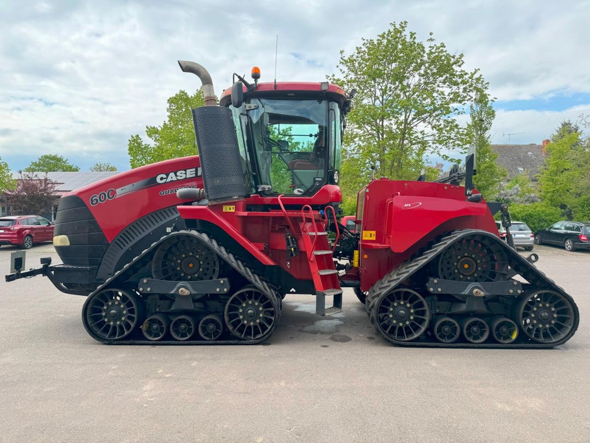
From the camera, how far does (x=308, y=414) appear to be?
3061mm

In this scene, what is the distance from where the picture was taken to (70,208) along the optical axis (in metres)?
5.12

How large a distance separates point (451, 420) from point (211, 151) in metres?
3.58

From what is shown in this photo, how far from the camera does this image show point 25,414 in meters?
3.07

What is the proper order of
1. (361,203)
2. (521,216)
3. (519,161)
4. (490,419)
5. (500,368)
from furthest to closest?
(519,161)
(521,216)
(361,203)
(500,368)
(490,419)

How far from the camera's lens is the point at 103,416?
9.93 ft

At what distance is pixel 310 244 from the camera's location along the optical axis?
4711mm

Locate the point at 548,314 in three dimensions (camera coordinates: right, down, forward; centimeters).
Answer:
(299, 110, 454)

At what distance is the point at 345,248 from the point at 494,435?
329 cm

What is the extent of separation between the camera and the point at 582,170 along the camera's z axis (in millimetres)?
20547

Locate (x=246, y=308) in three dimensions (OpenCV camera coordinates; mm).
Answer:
(-570, 1022, 4539)

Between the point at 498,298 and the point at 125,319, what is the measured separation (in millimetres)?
4512

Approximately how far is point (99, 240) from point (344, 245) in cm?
341

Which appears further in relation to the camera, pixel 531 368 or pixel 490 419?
pixel 531 368

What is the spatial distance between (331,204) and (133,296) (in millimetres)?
2720

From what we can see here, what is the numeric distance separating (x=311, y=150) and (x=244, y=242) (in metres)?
1.48

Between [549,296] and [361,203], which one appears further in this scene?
[361,203]

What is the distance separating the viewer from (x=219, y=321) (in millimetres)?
4594

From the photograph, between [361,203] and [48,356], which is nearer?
[48,356]

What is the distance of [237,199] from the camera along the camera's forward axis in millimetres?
4605

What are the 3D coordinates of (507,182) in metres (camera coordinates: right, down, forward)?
(17.04, -3.12, 30.73)

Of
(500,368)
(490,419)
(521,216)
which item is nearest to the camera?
(490,419)

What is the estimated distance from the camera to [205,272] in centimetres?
460
